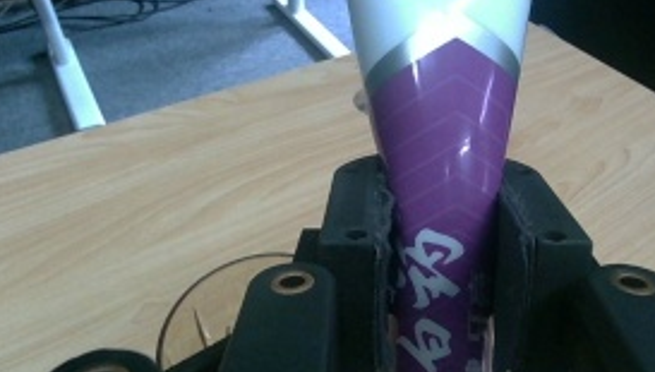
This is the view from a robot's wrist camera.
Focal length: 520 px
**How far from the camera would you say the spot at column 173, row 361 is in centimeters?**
19.8 centimetres.

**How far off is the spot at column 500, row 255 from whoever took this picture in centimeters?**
8.8 centimetres.

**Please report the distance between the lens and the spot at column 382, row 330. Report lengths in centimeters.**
8.2 centimetres.

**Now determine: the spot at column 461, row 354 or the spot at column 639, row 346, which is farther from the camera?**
The spot at column 461, row 354.

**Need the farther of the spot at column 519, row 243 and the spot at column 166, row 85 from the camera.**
The spot at column 166, row 85.

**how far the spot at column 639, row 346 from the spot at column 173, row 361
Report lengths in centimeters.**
17.5 centimetres.

